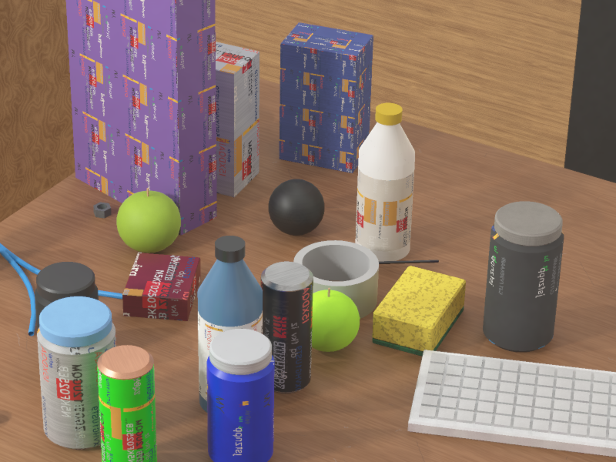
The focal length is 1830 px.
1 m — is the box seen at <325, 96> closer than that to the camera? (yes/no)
No
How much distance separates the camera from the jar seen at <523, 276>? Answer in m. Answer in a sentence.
The picture puts the jar seen at <523, 276> at a depth of 1.92 m.
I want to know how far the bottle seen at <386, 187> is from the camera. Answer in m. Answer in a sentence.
The estimated depth of the bottle seen at <386, 187> from the camera is 2.07 m.
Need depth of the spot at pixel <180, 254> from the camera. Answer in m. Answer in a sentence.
As far as I can tell, the spot at pixel <180, 254> is 2.13 m from the camera.
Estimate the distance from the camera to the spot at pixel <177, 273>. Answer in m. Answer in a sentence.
Along the camera's viewing axis, the spot at pixel <177, 273> is 2.04 m out.
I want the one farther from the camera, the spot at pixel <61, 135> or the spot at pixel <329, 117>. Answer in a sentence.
Of the spot at pixel <61, 135> and the spot at pixel <329, 117>, the camera is farther from the spot at pixel <61, 135>.
